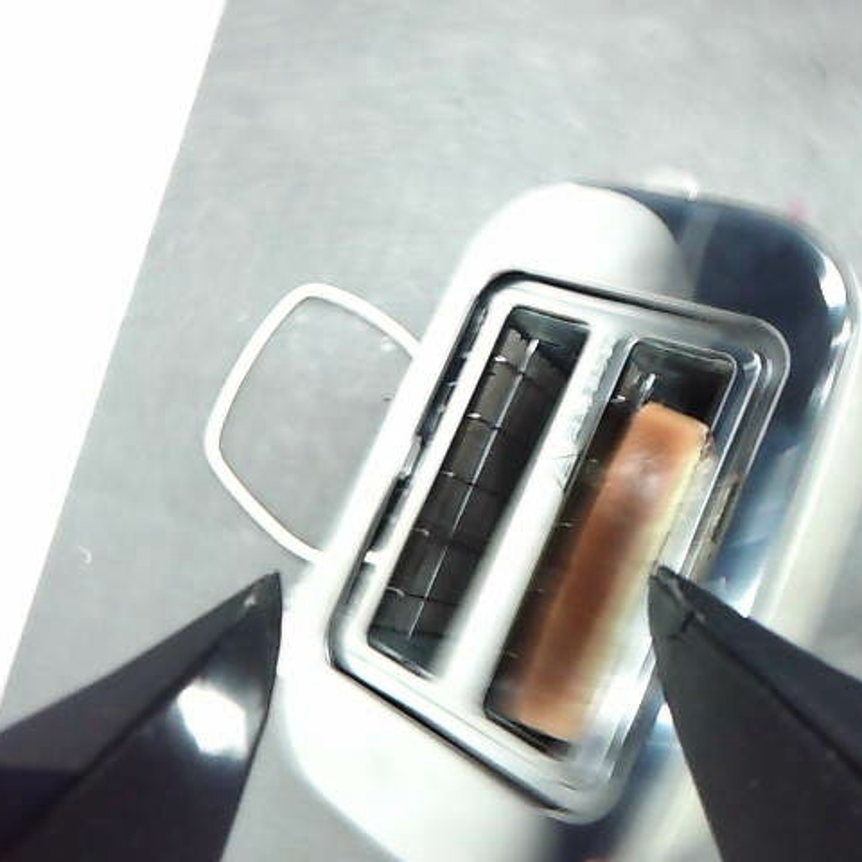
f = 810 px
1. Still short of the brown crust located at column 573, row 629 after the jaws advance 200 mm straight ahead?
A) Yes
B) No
B)
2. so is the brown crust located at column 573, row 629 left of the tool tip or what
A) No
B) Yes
A)
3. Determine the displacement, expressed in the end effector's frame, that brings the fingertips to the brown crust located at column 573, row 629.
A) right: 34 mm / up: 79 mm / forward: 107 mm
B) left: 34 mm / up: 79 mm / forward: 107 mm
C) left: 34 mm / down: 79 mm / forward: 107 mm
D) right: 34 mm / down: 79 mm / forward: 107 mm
D)
